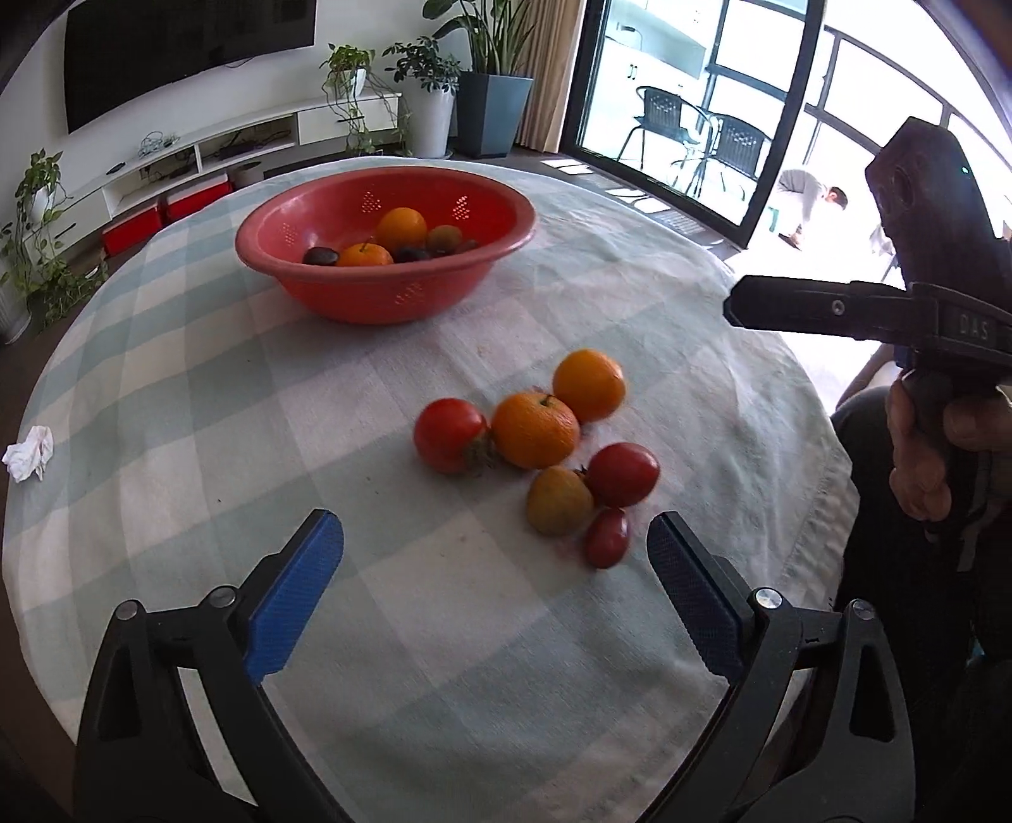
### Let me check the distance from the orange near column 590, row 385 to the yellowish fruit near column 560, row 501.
Around 5.9 centimeters.

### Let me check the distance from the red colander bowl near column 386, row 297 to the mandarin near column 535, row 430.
Around 10.2 centimeters.

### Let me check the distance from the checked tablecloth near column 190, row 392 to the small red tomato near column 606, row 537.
Around 22.9 centimeters.

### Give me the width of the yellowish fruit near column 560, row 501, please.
Something like 2.7 centimeters.

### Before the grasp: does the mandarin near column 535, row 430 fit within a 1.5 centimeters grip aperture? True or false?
False

